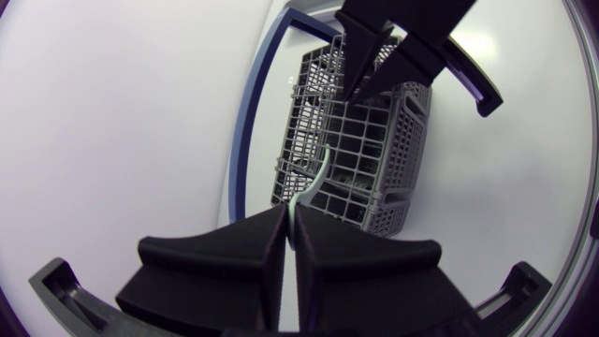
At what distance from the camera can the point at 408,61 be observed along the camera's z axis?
102 mm

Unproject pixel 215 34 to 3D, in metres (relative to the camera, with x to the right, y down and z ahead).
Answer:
(-0.250, -0.395, 0.599)

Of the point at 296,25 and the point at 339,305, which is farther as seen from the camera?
the point at 296,25

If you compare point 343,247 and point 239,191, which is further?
point 239,191

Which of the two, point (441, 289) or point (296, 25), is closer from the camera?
point (441, 289)

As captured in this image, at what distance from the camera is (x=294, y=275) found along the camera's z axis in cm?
39.3

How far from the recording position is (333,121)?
8.34 inches

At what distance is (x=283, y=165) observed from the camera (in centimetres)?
27.1

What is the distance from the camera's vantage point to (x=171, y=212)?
636 millimetres

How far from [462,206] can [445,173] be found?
1.92 inches

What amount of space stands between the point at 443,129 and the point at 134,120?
73.0cm

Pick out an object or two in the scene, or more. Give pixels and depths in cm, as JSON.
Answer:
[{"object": "basket", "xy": [375, 160], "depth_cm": 17.9}]

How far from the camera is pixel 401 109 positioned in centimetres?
16.8

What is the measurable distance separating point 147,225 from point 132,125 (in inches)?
13.41

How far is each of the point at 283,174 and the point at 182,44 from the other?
56.5cm

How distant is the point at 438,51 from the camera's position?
0.302 feet

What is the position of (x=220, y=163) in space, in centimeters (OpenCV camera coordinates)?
(-24.7, 3.8, 71.9)

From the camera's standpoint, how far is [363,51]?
12.2 centimetres
